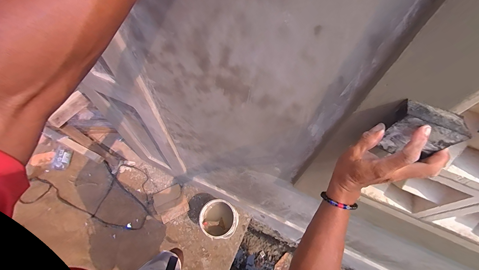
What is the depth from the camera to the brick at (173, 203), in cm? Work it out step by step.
Opposite edges: (155, 212), (186, 196)
True span across the line of sight: about 19.8 cm
Apparent span = sqrt((186 - 155)^2 + (212 - 196)^2) = 35 px
Focal length: about 210 px
Distance from the camera = focal length * true span / apparent span = 210 * 19.8 / 35 = 118.8 cm
